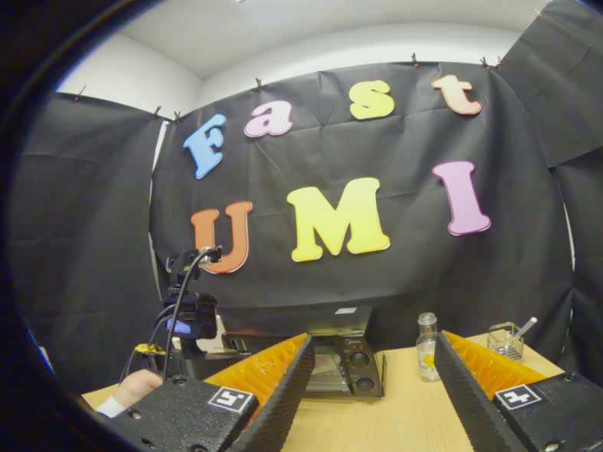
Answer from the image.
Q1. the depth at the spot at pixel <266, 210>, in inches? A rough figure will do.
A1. 38

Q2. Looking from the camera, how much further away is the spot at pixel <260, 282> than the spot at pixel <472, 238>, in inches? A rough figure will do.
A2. 9

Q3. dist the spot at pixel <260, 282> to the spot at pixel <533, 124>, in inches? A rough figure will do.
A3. 54

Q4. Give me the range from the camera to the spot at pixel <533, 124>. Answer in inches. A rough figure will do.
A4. 24

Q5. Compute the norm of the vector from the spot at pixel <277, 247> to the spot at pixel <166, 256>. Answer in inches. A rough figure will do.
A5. 21

